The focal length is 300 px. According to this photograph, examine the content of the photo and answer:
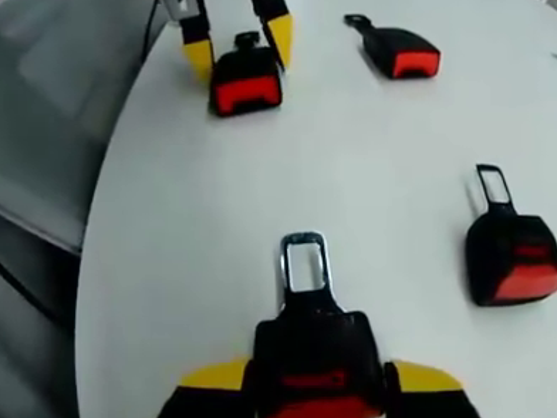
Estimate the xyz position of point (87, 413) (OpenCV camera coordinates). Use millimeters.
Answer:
(-112, 110, 114)

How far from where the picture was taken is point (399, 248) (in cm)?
14.8

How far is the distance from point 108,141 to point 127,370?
0.717 feet

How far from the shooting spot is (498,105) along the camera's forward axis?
207 millimetres

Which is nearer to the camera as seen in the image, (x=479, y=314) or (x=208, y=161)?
(x=479, y=314)

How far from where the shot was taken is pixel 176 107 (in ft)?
0.784

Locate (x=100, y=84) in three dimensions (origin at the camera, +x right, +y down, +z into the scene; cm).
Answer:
(-20.7, -14.5, 28.1)

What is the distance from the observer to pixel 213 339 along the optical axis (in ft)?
0.440

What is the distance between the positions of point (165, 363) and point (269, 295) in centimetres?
6.5

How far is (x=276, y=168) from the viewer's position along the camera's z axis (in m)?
0.186

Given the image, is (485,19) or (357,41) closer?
(357,41)

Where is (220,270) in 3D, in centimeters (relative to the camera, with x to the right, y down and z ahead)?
(-3.0, 3.2, 15.3)

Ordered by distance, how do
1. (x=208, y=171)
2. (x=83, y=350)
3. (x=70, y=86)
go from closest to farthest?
(x=83, y=350) < (x=208, y=171) < (x=70, y=86)

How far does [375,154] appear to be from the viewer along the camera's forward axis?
18.5cm

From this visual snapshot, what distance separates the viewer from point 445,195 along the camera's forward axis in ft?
0.532

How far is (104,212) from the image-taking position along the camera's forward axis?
0.613 feet

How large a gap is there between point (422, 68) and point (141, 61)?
344 millimetres

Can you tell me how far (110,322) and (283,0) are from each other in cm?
25.4

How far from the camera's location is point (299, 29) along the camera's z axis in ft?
0.993

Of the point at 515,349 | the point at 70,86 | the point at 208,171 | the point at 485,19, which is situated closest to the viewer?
the point at 515,349

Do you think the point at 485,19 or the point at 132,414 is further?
the point at 485,19

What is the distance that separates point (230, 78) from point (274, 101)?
0.036 meters

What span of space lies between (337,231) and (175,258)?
9.1 centimetres
